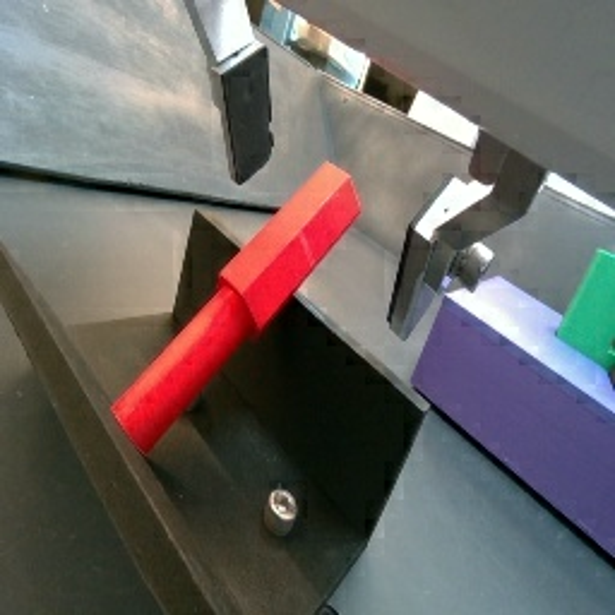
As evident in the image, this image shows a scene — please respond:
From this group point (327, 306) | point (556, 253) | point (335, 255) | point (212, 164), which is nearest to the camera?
point (327, 306)

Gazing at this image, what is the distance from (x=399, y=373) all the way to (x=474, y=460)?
0.210 ft

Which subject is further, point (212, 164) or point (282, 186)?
point (282, 186)

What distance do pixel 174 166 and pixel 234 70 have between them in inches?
8.80

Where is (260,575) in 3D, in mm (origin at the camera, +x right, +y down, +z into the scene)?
(-11, 56, 104)

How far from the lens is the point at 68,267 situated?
192 mm

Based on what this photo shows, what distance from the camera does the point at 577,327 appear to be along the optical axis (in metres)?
0.272

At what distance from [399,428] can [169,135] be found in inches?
12.12

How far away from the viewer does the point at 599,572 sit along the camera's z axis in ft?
0.602

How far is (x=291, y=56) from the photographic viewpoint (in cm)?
57.0

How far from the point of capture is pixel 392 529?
0.488 feet

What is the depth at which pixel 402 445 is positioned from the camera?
0.121 m

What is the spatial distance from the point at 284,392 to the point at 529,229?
44.6cm

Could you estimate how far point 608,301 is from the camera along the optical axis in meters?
0.261

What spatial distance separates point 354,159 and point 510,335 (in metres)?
0.420

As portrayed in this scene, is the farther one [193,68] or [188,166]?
[193,68]

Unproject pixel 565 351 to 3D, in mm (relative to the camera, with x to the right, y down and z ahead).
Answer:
(178, 23, 250)

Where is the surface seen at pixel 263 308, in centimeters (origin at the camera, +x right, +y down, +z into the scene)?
(-1.2, 0.0, 12.3)

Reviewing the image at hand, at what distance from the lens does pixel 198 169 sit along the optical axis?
363 mm

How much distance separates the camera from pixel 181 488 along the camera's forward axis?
11.4 cm

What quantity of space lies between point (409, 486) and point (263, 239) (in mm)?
111

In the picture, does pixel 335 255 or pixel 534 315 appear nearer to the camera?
pixel 534 315

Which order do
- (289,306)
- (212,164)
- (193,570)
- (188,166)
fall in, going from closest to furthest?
(193,570) < (289,306) < (188,166) < (212,164)
